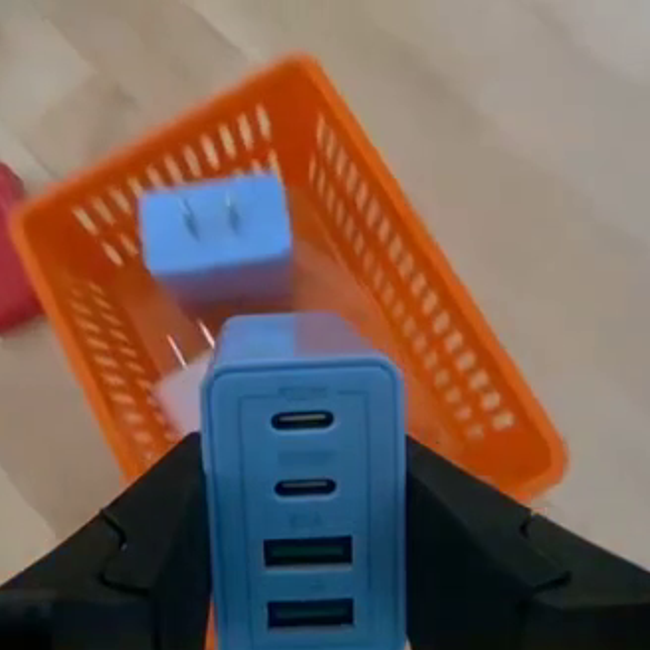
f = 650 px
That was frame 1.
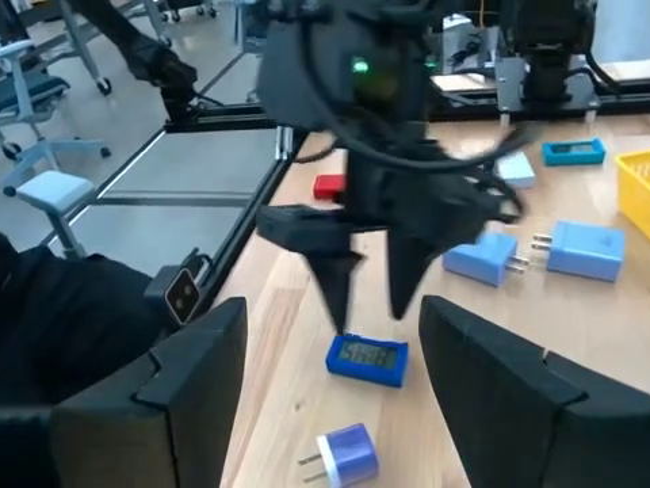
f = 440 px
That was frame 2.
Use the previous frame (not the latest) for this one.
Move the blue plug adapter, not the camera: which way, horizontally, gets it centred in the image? Right
